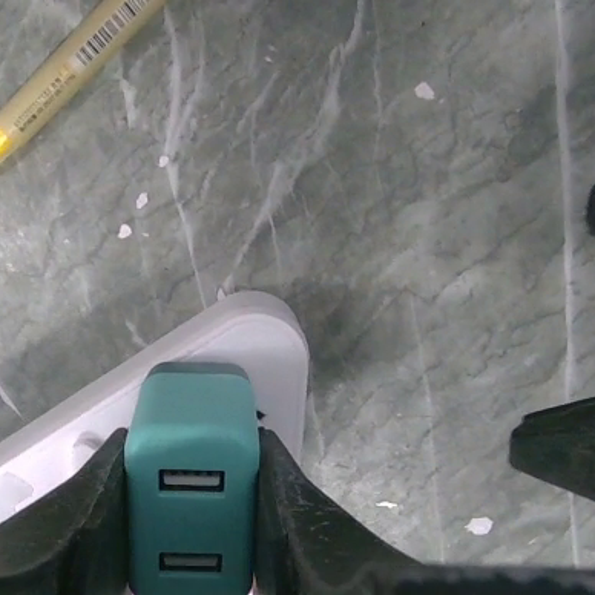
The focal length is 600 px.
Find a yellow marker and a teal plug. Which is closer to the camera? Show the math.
Yellow marker: at (115, 22), depth ≈ 15.8 cm
Teal plug: at (190, 445), depth ≈ 11.1 cm
Depths: 11.1 < 15.8
Closer to the camera: teal plug
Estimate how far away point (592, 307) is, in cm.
16.7
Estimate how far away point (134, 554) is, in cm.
11.1
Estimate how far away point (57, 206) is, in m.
0.18
